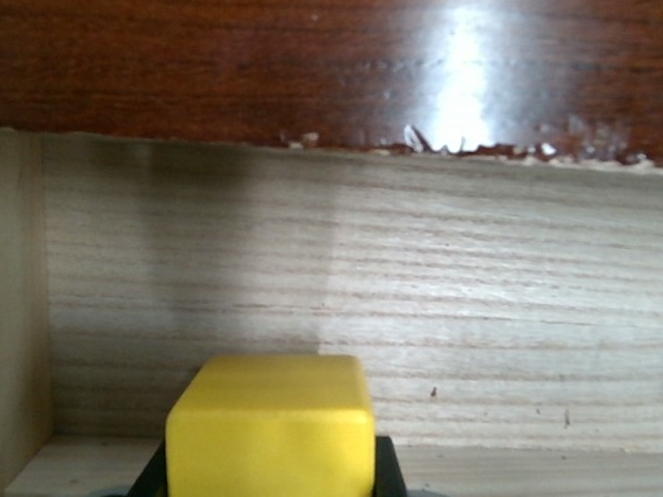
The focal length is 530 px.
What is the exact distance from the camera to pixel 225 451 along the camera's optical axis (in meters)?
0.125

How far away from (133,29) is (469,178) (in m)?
0.133

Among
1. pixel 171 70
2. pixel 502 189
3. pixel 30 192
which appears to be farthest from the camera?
pixel 502 189

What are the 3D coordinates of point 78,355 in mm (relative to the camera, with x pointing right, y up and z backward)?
(-97, -41, -199)

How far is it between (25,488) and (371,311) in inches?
5.36

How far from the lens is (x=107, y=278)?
19.6cm

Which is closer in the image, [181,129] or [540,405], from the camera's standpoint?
[181,129]

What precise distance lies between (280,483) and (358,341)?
8.6cm

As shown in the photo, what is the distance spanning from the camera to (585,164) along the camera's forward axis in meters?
0.117

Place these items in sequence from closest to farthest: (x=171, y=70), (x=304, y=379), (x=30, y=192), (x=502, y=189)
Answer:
(x=171, y=70) < (x=304, y=379) < (x=30, y=192) < (x=502, y=189)

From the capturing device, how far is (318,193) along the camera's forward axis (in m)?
0.198

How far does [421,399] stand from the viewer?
211 mm

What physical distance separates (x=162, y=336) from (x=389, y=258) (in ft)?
0.302

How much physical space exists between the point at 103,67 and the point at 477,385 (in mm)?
174

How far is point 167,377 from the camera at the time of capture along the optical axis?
20.2 cm

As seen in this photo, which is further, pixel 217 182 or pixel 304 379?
pixel 217 182

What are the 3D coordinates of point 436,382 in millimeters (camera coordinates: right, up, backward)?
(42, -54, -211)

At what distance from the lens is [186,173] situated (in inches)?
7.62

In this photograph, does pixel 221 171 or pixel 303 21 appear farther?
pixel 221 171

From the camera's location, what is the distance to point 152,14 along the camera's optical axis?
0.107m

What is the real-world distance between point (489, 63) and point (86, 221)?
15.0 cm

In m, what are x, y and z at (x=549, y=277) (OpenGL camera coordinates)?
(0.085, -0.011, -0.209)

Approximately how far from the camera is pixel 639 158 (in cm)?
11.7
